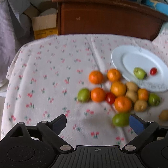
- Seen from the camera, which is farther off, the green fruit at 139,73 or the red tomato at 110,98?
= green fruit
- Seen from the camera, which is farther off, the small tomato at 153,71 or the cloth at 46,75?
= small tomato
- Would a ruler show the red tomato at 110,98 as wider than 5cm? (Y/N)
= N
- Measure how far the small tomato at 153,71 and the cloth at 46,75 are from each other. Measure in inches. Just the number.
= 11.1
